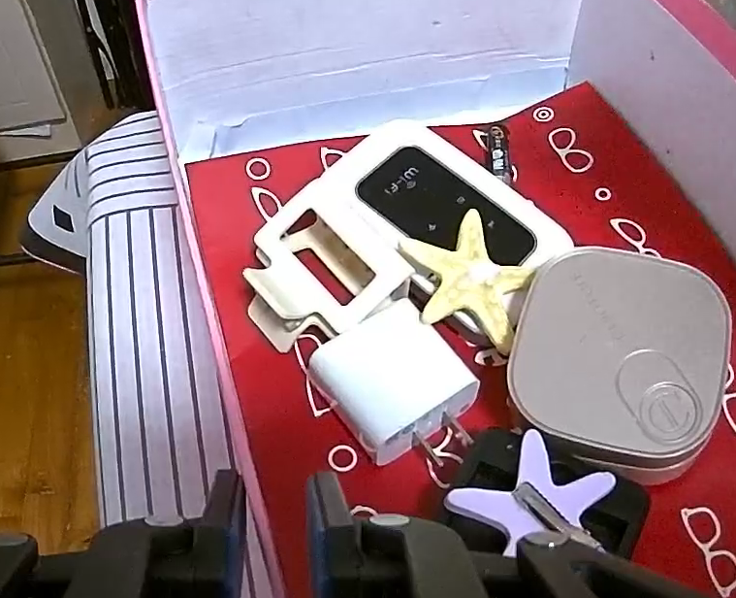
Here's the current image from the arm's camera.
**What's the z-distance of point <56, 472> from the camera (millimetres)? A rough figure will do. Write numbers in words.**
Nine hundred thirty-three millimetres

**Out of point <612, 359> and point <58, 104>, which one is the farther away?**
Point <58, 104>

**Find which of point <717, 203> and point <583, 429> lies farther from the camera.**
Point <717, 203>

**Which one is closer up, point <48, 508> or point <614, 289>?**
Point <614, 289>

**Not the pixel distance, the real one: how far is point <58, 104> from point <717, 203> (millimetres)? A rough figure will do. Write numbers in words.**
One thousand one hundred eighty millimetres

